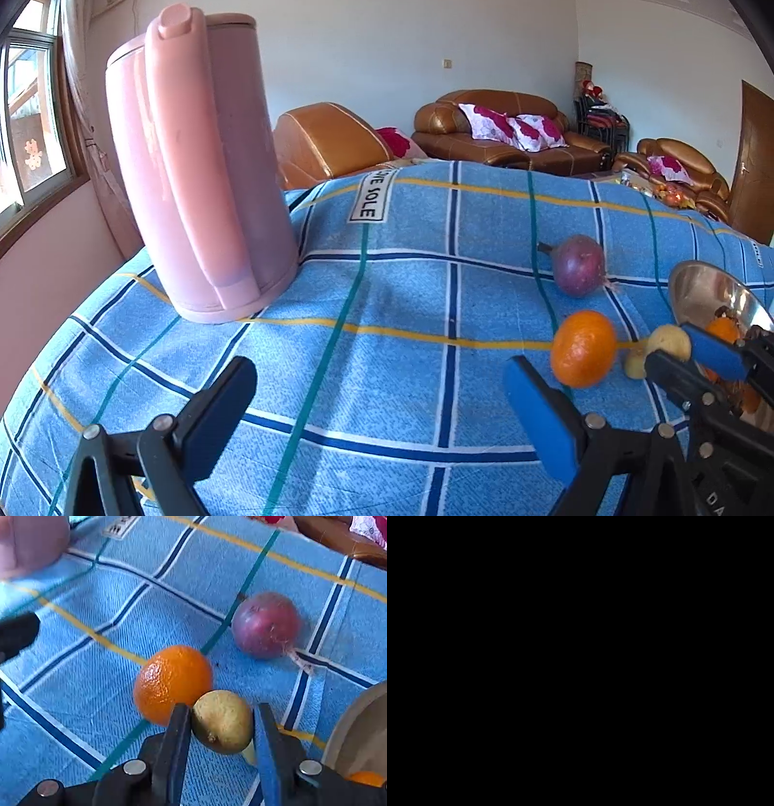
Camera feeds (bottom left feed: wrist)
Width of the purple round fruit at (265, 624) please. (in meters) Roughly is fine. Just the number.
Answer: 0.05
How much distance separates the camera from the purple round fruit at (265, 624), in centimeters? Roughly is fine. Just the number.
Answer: 20
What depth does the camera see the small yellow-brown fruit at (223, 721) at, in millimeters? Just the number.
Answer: 108
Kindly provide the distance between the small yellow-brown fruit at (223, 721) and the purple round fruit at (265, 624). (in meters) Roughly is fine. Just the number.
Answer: 0.11
